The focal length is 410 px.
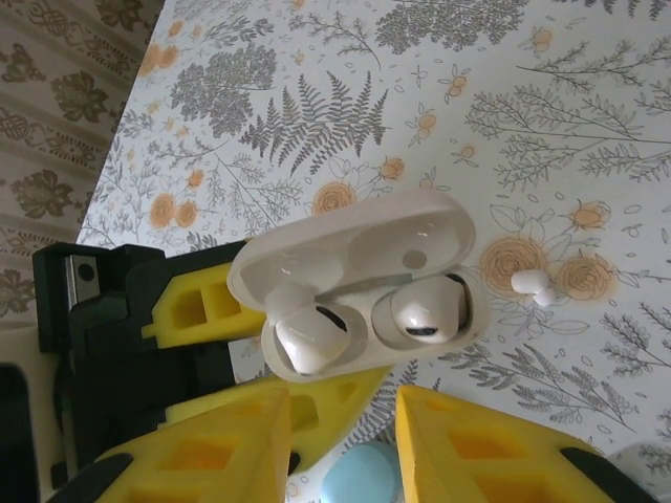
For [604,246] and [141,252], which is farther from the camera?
[604,246]

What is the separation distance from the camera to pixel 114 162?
20.17 inches

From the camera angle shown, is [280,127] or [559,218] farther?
[280,127]

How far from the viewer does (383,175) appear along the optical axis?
12.80 inches

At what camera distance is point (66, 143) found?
55.6cm

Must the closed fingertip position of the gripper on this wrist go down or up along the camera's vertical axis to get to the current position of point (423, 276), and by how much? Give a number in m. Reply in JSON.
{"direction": "up", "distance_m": 0.030}

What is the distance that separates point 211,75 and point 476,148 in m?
0.32

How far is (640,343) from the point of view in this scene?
0.23 meters

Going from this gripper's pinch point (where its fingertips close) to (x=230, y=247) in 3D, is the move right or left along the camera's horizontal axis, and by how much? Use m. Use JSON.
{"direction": "left", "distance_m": 0.033}

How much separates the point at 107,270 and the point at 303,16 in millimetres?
357

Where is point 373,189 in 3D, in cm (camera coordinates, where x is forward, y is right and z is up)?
(32.7, 2.8, 4.9)

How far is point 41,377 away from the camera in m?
0.12

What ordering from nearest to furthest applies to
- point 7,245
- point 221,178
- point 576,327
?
1. point 576,327
2. point 221,178
3. point 7,245

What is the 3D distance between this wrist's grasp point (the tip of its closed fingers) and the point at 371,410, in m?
0.21

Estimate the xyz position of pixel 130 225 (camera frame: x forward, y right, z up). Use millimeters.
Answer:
(471, -240, 29)

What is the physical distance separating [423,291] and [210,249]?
0.210 feet

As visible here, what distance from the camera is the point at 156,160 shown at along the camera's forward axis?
471 mm

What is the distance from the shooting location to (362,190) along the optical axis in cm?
33.1

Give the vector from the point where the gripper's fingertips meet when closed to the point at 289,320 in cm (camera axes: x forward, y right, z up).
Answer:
(0.0, -1.2, 2.0)

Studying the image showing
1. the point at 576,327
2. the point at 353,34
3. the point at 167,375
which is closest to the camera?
the point at 167,375

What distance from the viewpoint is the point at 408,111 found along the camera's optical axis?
0.33 m

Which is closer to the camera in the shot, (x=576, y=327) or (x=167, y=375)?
(x=167, y=375)

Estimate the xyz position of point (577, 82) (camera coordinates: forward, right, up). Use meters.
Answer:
(0.269, 0.159, 0.112)

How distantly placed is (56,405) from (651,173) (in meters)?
0.31

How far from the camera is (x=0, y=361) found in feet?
0.37

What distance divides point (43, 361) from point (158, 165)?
386 mm

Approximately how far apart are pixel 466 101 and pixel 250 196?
8.16 inches
